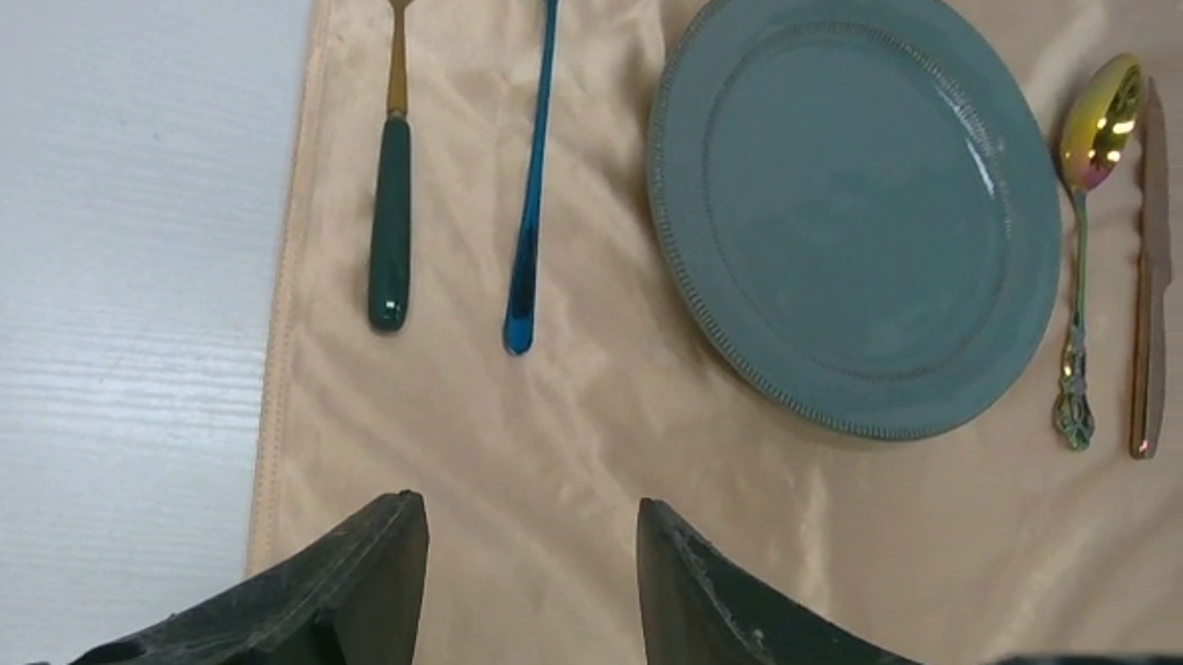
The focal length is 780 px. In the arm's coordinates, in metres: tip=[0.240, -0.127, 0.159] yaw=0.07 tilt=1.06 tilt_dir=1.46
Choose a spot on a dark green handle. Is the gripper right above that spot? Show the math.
Dark green handle: at (393, 212)
Where the gripper would land: (420, 517)
Gap right in the picture: about -0.016 m
Gap up in the picture: about 0.112 m
Picture right, in the arm's axes = (cos(yaw), sin(yaw)) = (cos(0.07), sin(0.07)) = (0.998, 0.070)
Picture up, in the arm's axes = (-sin(yaw), cos(yaw)) = (-0.070, 0.998)
Move = gap right * picture right + gap up * picture up = -0.016 * (0.998, 0.070) + 0.112 * (-0.070, 0.998) = (-0.024, 0.111) m
Target = tip + move = (0.240, -0.127) + (-0.024, 0.111) = (0.216, -0.016) m
Distance to move = sqrt((-0.024)^2 + 0.111^2) = 0.114 m
Lined up (within 0.02 m)? 0.114 >= 0.02, so no
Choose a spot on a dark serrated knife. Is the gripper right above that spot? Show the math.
Dark serrated knife: at (1154, 257)
Where the gripper would land: (420, 517)
Gap right in the picture: about 0.393 m
Gap up in the picture: about 0.148 m
Picture right, in the arm's axes = (cos(yaw), sin(yaw)) = (cos(0.07), sin(0.07)) = (0.998, 0.070)
Picture up, in the arm's axes = (-sin(yaw), cos(yaw)) = (-0.070, 0.998)
Move = gap right * picture right + gap up * picture up = 0.393 * (0.998, 0.070) + 0.148 * (-0.070, 0.998) = (0.382, 0.175) m
Target = tip + move = (0.240, -0.127) + (0.382, 0.175) = (0.622, 0.048) m
Distance to move = sqrt(0.382^2 + 0.175^2) = 0.420 m
Lined up (within 0.02 m)? 0.420 >= 0.02, so no
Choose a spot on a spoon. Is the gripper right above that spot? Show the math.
Spoon: at (1100, 118)
Where the gripper would land: (420, 517)
Gap right in the picture: about 0.333 m
Gap up in the picture: about 0.207 m
Picture right, in the arm's axes = (cos(yaw), sin(yaw)) = (cos(0.07), sin(0.07)) = (0.998, 0.070)
Picture up, in the arm's axes = (-sin(yaw), cos(yaw)) = (-0.070, 0.998)
Move = gap right * picture right + gap up * picture up = 0.333 * (0.998, 0.070) + 0.207 * (-0.070, 0.998) = (0.318, 0.230) m
Target = tip + move = (0.240, -0.127) + (0.318, 0.230) = (0.558, 0.103) m
Distance to move = sqrt(0.318^2 + 0.230^2) = 0.392 m
Lined up (within 0.02 m)? 0.392 >= 0.02, so no
